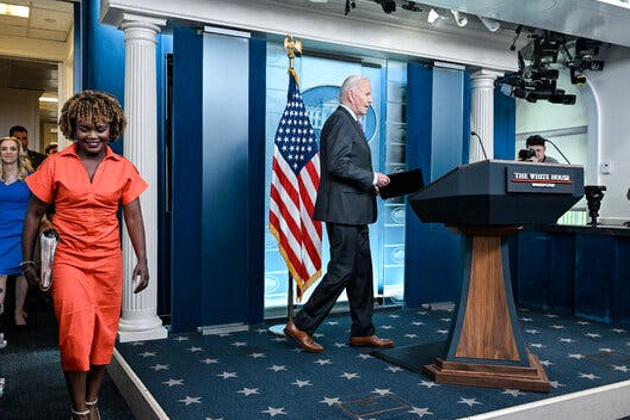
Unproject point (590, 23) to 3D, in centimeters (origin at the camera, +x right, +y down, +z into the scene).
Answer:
(246, -167, 500)

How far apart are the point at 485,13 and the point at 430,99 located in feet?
2.76

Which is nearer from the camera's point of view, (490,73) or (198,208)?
(198,208)

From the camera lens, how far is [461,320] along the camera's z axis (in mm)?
2833

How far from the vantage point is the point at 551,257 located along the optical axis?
5038 millimetres

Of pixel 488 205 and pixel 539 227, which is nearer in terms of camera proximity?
pixel 488 205

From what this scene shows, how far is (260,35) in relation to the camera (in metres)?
4.28

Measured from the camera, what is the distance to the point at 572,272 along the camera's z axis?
4.87 m

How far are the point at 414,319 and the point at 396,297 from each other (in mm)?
527

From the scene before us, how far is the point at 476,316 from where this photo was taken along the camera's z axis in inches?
111

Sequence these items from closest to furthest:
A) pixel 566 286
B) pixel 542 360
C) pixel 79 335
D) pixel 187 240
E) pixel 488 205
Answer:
pixel 79 335, pixel 488 205, pixel 542 360, pixel 187 240, pixel 566 286

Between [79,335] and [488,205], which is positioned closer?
[79,335]

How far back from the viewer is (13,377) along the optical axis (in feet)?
10.4

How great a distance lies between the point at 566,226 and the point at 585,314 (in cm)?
75

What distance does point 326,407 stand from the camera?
257 cm

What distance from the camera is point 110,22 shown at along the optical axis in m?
3.98

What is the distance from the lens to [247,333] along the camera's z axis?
13.2ft

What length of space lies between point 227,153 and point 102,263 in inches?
80.7

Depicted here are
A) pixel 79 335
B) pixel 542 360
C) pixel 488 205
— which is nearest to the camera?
pixel 79 335

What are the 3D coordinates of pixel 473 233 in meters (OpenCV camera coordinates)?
(0.80, 0.12, 2.84)

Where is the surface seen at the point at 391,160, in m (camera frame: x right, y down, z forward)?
(0.70, -0.45, 5.09)

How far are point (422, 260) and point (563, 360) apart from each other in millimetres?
1801

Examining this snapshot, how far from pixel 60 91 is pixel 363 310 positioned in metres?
4.72
